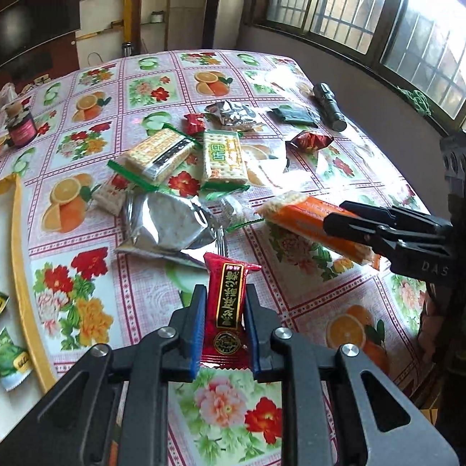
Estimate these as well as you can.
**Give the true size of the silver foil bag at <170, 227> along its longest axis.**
About 9.1 cm.

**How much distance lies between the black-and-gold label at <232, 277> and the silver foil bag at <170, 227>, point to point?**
About 9.1 cm.

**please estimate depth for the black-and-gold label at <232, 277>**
About 11.4 cm.

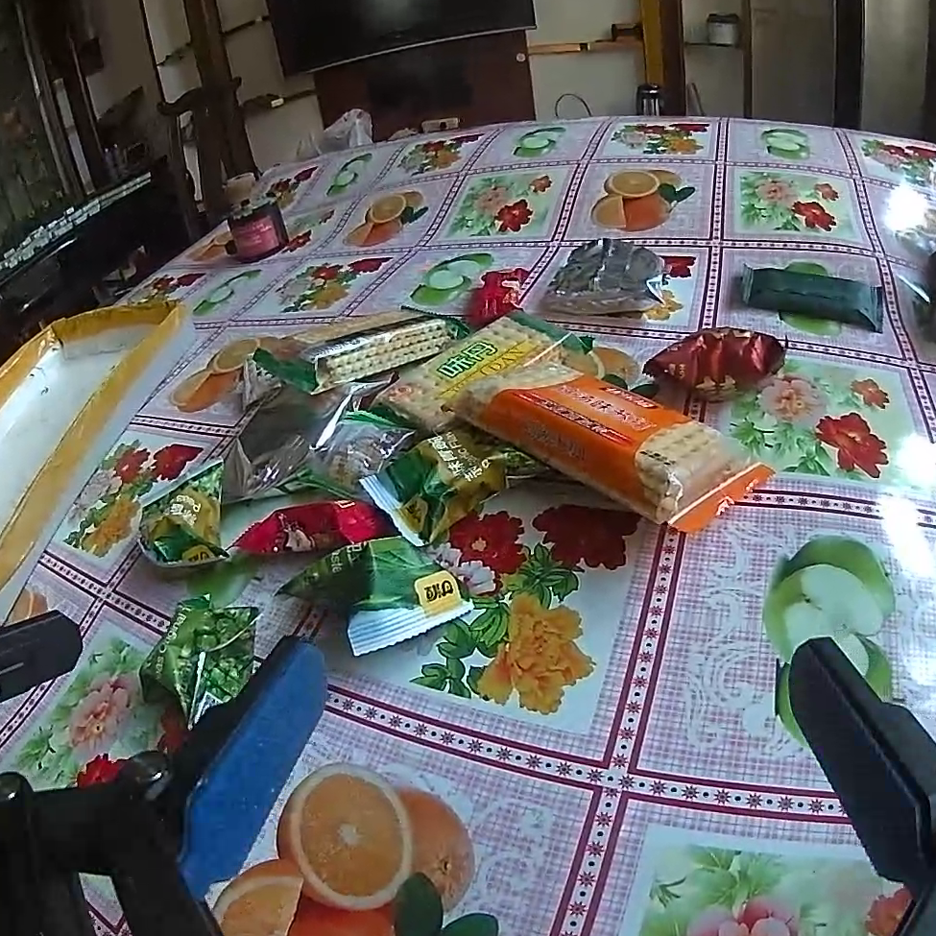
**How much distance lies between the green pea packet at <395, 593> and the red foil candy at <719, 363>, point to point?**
About 16.7 cm.

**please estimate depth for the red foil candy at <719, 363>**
About 25.2 cm.

